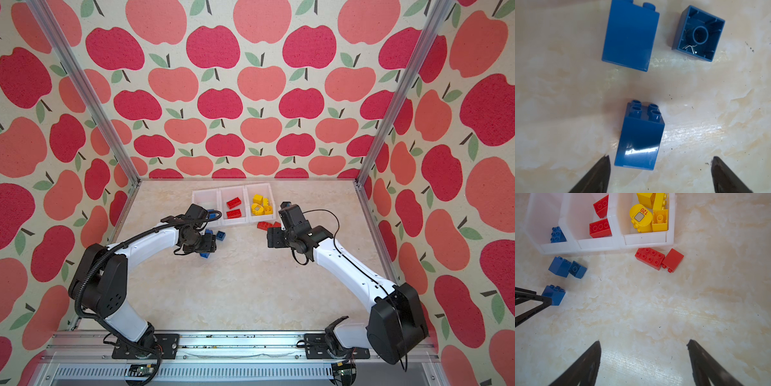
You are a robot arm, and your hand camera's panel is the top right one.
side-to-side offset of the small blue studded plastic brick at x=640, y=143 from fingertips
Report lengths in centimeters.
Left by 1.6 centimetres
